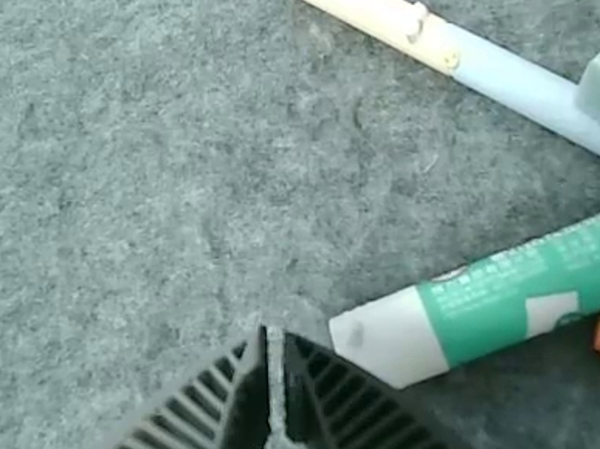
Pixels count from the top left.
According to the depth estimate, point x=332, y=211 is 18.4 cm from the camera.
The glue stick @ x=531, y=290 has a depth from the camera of 14.5 cm.
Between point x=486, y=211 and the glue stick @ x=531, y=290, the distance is 3.2 cm.
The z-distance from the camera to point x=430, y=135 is 18.4 cm.
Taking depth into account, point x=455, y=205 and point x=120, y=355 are 9.5 cm apart.
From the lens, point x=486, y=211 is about 17.2 cm away.
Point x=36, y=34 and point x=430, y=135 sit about 13.5 cm from each other.
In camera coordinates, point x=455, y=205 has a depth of 17.5 cm.
